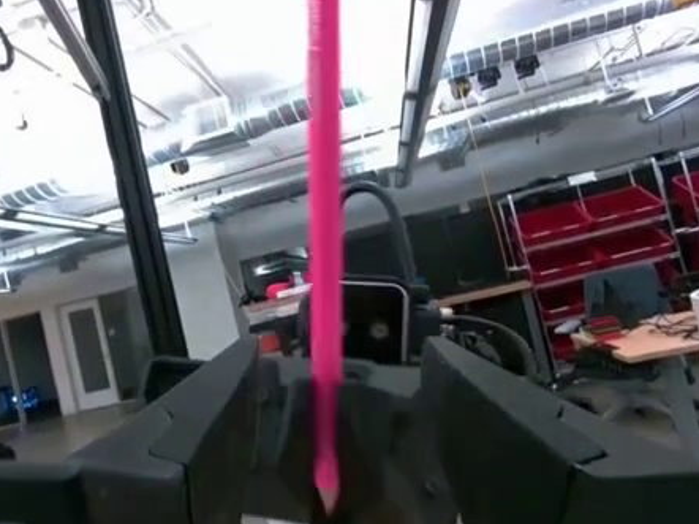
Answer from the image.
fingertips to the pink pen at (x=328, y=244) along approach axis - 2 cm
the pink pen at (x=328, y=244) vertical displacement from end effector boresight, wrist camera - 2 cm up
